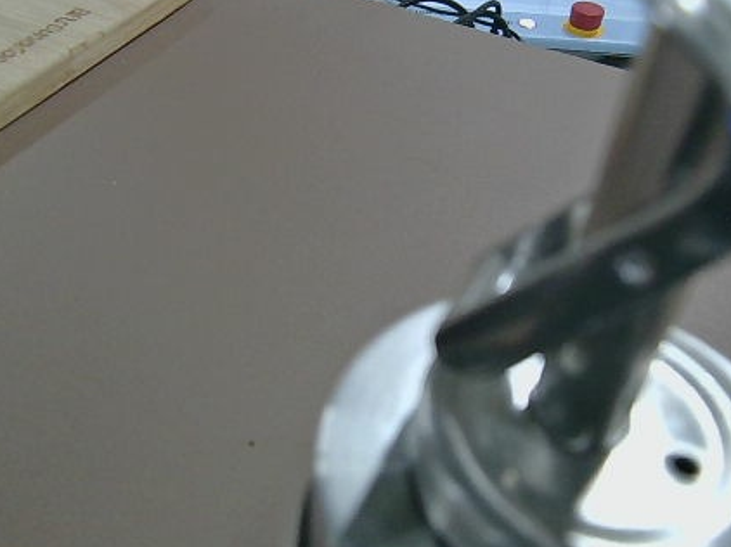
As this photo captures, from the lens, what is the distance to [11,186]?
0.357 m

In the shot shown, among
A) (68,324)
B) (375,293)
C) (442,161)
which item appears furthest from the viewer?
(442,161)

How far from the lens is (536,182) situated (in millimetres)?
394

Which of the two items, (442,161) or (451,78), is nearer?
(442,161)

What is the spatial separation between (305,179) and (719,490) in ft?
1.049

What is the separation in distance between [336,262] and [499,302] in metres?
0.272

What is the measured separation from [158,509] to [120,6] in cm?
31.9

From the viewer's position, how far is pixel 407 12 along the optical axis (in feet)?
1.709

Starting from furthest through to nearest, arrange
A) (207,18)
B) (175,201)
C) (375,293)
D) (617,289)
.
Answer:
(207,18) → (175,201) → (375,293) → (617,289)

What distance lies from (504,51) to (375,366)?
44.0cm

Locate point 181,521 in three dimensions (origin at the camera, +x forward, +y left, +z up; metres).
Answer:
(0.246, 0.056, -0.075)

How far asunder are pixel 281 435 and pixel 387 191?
147 millimetres

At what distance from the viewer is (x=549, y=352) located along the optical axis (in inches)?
2.69

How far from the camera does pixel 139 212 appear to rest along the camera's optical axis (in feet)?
1.154

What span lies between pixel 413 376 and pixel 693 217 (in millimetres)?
40

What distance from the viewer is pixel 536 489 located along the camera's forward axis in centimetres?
7.2

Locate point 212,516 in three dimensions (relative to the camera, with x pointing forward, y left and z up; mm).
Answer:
(248, 47, -75)

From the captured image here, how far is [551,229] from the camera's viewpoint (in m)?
0.071

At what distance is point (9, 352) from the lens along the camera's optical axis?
28.9 cm

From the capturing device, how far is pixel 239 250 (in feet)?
1.112

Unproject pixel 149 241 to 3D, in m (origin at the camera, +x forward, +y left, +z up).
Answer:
(0.338, 0.090, 0.014)

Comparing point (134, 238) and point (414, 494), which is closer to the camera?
point (414, 494)
